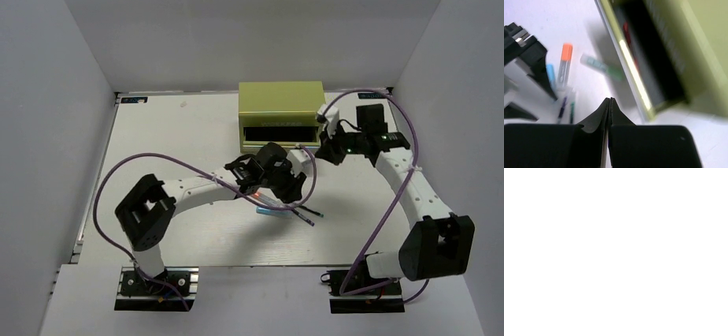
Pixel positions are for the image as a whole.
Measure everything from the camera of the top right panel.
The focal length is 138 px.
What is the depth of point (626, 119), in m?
0.089
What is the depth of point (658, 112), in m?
0.239
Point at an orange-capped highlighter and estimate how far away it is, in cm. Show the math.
Location: (565, 64)
Opposite edges: (561, 87), (568, 43)
Span in pixels = √((568 - 561)² + (87 - 43)²) = 45 px
Real span ≈ 11.2 cm
Distance from the camera = focal length × real span / span in pixels = 138 × 11.2 / 45 = 34.3 cm
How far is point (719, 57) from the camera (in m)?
0.161
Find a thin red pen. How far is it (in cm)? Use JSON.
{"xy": [626, 31], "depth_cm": 28.0}
